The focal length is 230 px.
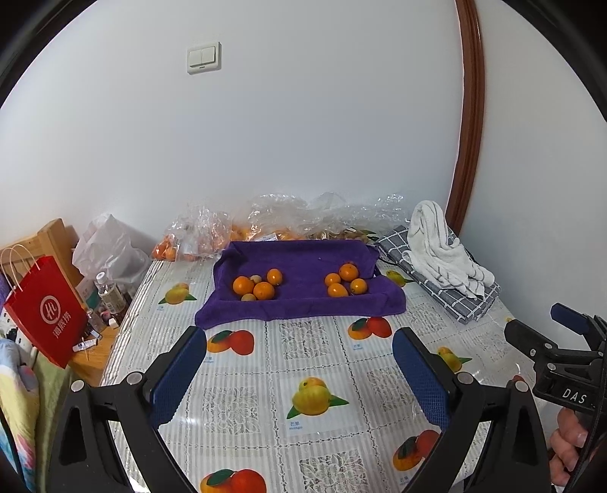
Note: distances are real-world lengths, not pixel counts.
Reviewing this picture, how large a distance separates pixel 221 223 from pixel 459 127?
813 millimetres

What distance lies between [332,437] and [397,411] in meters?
0.100

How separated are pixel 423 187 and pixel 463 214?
18.5 cm

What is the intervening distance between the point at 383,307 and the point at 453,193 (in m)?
0.557

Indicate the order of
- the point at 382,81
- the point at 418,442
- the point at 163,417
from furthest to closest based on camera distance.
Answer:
the point at 382,81
the point at 418,442
the point at 163,417

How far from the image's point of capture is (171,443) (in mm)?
208

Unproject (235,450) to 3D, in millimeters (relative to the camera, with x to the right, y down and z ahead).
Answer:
(-82, 239, 218)

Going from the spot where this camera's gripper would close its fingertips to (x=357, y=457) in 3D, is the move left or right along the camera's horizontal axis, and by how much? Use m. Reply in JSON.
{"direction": "right", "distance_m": 0.074}

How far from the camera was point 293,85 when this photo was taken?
0.466 meters

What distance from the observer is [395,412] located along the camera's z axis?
10.30 inches

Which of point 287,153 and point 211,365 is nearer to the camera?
point 211,365

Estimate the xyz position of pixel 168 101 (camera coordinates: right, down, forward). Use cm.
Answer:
(-34.7, -42.7, 43.4)

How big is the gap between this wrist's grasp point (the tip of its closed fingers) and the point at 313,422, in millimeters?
220

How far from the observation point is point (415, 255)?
1.665 feet

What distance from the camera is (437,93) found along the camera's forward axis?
48.1 centimetres

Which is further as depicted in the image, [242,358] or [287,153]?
[287,153]

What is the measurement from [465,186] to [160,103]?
38.16 inches

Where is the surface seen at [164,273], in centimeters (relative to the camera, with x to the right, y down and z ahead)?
(-33.1, 2.7, 50.4)

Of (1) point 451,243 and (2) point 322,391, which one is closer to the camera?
(2) point 322,391

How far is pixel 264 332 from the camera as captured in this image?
0.390 meters

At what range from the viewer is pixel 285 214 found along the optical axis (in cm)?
60.2

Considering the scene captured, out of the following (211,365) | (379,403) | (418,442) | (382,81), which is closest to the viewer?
(418,442)

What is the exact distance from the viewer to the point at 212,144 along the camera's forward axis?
53.0 centimetres

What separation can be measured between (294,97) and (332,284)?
469 mm

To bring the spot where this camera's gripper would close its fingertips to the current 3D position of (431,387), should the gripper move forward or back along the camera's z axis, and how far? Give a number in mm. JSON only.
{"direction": "back", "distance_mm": 61}

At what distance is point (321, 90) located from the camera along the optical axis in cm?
47.9

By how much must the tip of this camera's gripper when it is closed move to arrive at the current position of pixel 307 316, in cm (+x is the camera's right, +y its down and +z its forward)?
(1.3, 6.2, 28.8)
